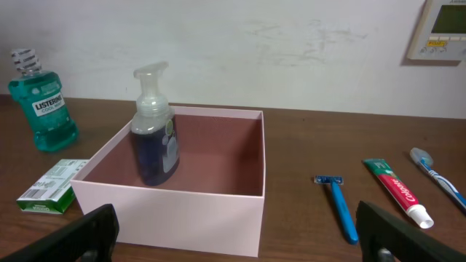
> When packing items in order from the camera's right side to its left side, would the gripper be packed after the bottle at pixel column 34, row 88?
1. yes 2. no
2
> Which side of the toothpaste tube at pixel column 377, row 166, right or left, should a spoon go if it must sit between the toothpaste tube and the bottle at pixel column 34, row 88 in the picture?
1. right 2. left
2
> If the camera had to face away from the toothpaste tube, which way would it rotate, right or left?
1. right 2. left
2
